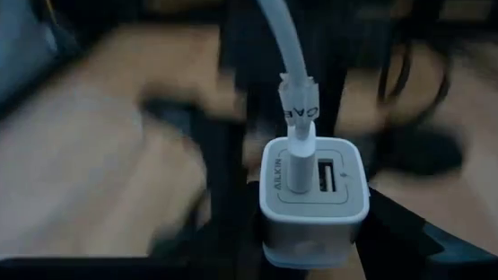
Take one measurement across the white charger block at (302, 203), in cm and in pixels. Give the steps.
Physical span ~ 3.1 cm
Edges: (260, 203), (369, 203)
Span in the image = 369 - 260 = 109 px
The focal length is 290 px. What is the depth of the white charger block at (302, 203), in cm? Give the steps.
Distance = focal length * physical span / span in the image = 290 * 3.1 / 109 = 8.2 cm
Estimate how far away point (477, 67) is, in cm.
43.4
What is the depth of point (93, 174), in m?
0.267
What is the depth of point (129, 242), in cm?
21.6
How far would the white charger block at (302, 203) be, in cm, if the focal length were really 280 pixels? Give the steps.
Distance = focal length * physical span / span in the image = 280 * 3.1 / 109 = 8.0 cm
